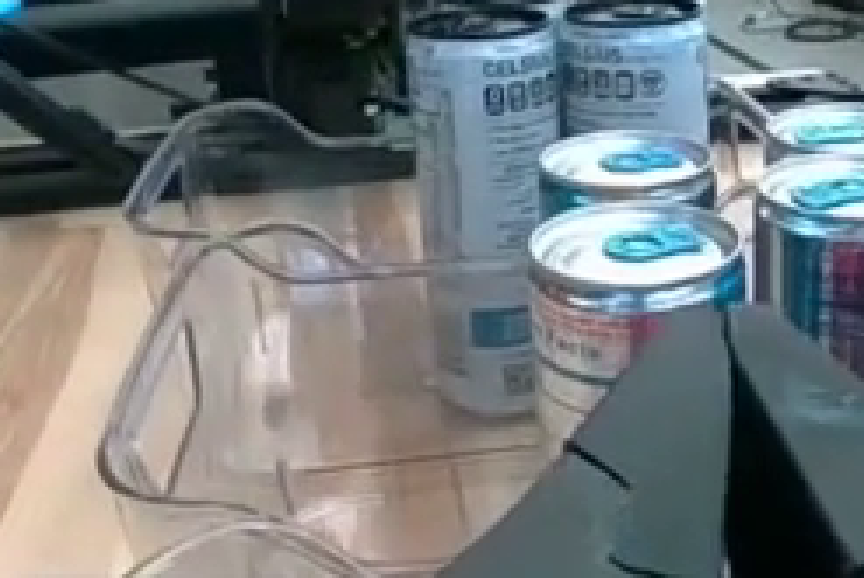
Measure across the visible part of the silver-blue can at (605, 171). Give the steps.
Physical size: about 4.9 cm
Edges: (539, 175), (710, 167)
Size in the image = sqrt((710 - 539)^2 + (175 - 167)^2) = 171 px
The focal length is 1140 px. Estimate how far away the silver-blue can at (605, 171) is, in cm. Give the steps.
Distance = focal length * physical size / size in the image = 1140 * 4.9 / 171 = 32.7 cm
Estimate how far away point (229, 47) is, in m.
1.068
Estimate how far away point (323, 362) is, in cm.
51.0
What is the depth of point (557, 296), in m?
0.254
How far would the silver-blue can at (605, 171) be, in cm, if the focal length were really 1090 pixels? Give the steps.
Distance = focal length * physical size / size in the image = 1090 * 4.9 / 171 = 31.2 cm
